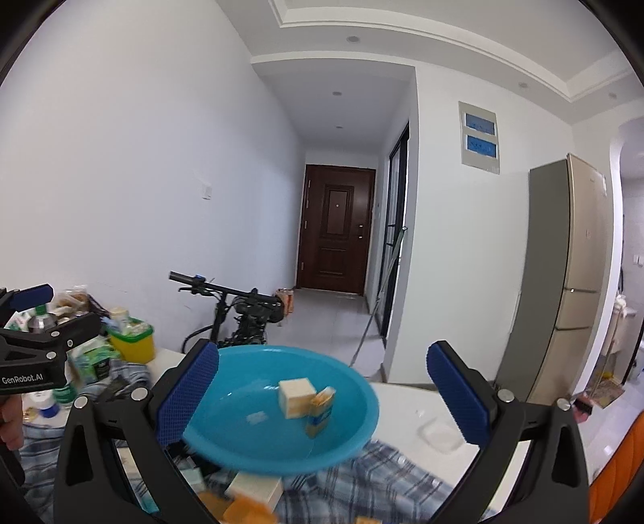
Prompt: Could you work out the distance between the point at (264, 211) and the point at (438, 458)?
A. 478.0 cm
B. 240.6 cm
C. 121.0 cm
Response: B. 240.6 cm

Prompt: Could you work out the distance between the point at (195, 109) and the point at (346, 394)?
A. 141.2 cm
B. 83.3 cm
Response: A. 141.2 cm

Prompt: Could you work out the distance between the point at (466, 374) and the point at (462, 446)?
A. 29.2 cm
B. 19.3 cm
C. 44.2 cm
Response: C. 44.2 cm

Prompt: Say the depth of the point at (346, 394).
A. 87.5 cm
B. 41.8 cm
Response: B. 41.8 cm

